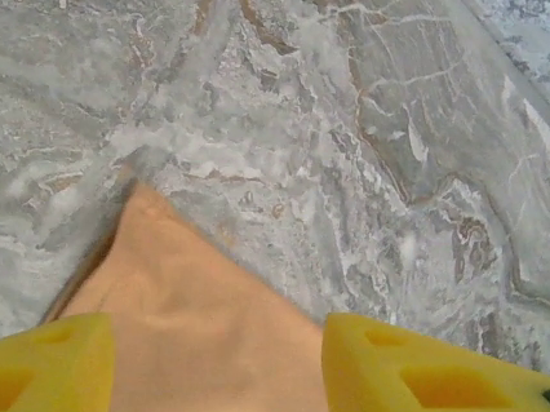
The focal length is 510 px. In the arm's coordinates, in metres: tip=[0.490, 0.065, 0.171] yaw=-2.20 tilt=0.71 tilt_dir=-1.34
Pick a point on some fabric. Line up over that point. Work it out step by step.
Fabric: at (220, 359)
Going straight down, the gripper lands at: (50, 251)
Gap right in the picture ≈ 0.088 m
Gap up in the picture ≈ -0.062 m
Picture right, in the arm's axes = (cos(yaw), sin(yaw)) = (cos(-2.20), sin(-2.20)) = (-0.589, -0.808)
Picture up, in the arm's axes = (-sin(yaw), cos(yaw)) = (0.808, -0.589)
Move = gap right × picture right + gap up × picture up = 0.088 × (-0.589, -0.808) + (-0.062) × (0.808, -0.589) = (-0.102, -0.035) m
Target = tip + move = (0.490, 0.065) + (-0.102, -0.035) = (0.388, 0.030) m
Distance to move = √((-0.102)² + (-0.035)²) = 0.108 m
Lined up to begin with (within 0.02 m)? 0.108 ≥ 0.02, so no
